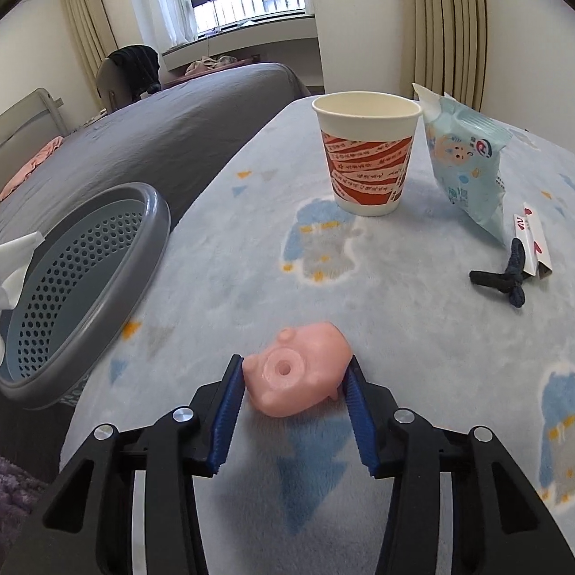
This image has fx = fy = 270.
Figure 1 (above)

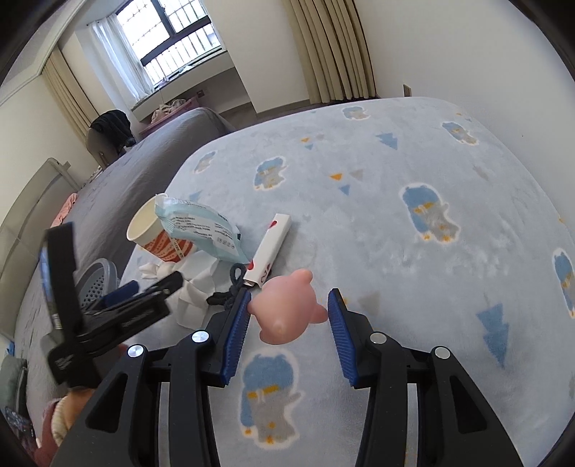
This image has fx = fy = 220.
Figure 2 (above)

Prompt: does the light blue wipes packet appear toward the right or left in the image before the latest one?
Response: right

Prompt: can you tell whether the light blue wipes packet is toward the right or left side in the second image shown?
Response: left

